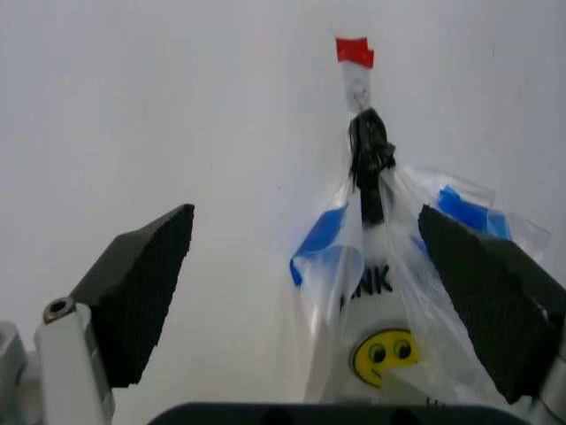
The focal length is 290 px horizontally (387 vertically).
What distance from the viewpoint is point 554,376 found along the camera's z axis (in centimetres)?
6.9

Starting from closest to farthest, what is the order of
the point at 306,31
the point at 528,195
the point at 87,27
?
the point at 87,27
the point at 306,31
the point at 528,195

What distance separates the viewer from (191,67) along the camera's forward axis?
1.142 feet

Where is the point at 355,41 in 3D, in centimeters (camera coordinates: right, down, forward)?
(10.7, -18.5, 40.5)

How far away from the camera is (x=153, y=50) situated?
0.336 meters

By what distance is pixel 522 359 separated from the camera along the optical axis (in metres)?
0.075

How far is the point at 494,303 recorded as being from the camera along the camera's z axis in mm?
84

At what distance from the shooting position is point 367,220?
1.326 feet

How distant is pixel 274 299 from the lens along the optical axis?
1.246 ft

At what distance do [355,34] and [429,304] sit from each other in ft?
0.987

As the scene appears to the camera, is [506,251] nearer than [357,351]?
Yes

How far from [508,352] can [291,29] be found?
1.223ft

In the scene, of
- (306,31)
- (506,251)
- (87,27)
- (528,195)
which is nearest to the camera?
(506,251)

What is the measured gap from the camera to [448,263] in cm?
10.4

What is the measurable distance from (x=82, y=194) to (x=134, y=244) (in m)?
0.290

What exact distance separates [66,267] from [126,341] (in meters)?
0.308

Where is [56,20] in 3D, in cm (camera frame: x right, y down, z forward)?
(-24.4, -15.8, 30.9)

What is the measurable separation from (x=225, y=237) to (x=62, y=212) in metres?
0.180

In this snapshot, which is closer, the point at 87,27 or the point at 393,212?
the point at 87,27

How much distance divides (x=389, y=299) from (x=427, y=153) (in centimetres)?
18.1

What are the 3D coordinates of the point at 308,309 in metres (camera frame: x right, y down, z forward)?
(0.033, 0.084, 0.338)

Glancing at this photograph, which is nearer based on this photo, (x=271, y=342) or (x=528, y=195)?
(x=271, y=342)

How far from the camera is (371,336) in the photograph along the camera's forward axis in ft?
1.315
